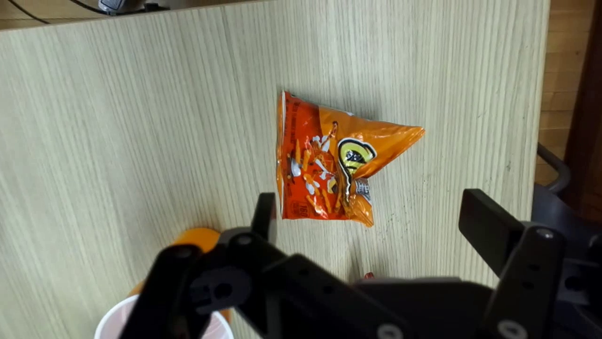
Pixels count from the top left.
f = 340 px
**Question:** Is the camera closer to the spot at pixel (555,92) than to the spot at pixel (432,69)?
**Answer:** nope

**Question:** distance from camera to the spot at pixel (79,79)?
**Answer:** roughly 28.9 cm

**Question:** i need the depth for the spot at pixel (89,87)
**Answer:** roughly 29.1 cm

**Question:** camera to the spot at pixel (425,146) distance pls
**Answer:** roughly 32.6 cm

**Question:** How far does the spot at pixel (99,33) sit from the spot at pixel (555,92)?
**Answer:** roughly 119.9 cm

**Question:** Determine whether the spot at pixel (99,33) is positioned at a distance of less than 60 cm from the camera.
**Answer:** yep

**Question:** the camera and the spot at pixel (477,57) more than 60 cm apart?
**Answer:** nope

